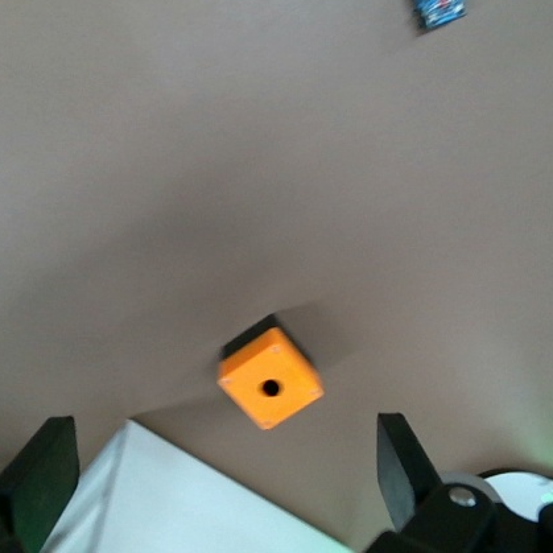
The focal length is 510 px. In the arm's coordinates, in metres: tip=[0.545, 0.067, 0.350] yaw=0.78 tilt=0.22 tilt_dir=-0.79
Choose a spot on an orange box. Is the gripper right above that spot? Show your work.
Orange box: at (267, 375)
Going straight down, the gripper lands at: (244, 179)
Error right in the picture ≈ 0.020 m
Error up in the picture ≈ -0.180 m
Picture right, in the arm's axes = (cos(yaw), sin(yaw)) = (cos(0.78), sin(0.78)) = (0.711, 0.703)
Picture up, in the arm's axes = (-sin(yaw), cos(yaw)) = (-0.703, 0.711)
Move = error right × picture right + error up × picture up = 0.020 × (0.711, 0.703) + (-0.180) × (-0.703, 0.711) = (0.141, -0.114) m
Target = tip + move = (0.545, 0.067) + (0.141, -0.114) = (0.686, -0.047) m
Length of the move = √(0.141² + (-0.114)²) = 0.181 m
Lined up (within 0.02 m)? 0.181 ≥ 0.02, so no
